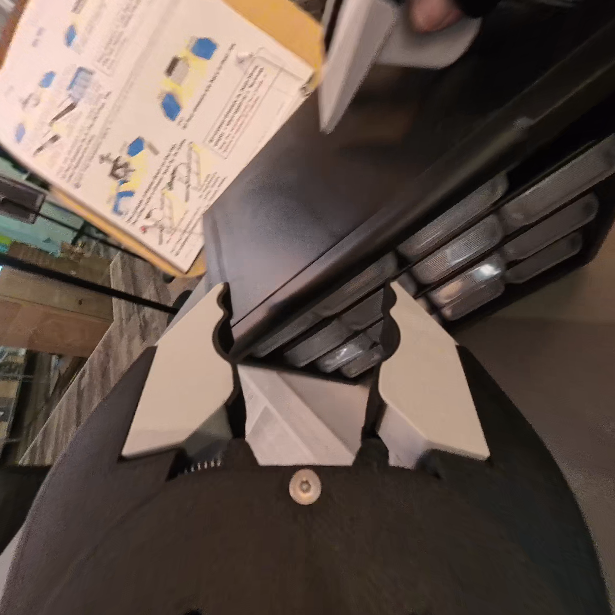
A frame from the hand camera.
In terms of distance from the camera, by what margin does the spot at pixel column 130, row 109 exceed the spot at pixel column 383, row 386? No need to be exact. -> Approximately 0.23 m.
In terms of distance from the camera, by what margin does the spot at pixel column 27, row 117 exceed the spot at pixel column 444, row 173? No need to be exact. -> Approximately 0.21 m.
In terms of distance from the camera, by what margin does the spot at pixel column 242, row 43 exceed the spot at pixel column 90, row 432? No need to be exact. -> Approximately 0.23 m.
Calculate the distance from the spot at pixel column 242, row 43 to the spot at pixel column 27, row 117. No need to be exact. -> Approximately 0.28 m.
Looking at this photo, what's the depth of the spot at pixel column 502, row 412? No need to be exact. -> Approximately 0.07 m.
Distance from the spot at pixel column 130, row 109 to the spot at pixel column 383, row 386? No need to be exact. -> Approximately 0.41 m.
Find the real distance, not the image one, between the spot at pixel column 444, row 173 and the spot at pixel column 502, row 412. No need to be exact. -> Approximately 0.10 m.
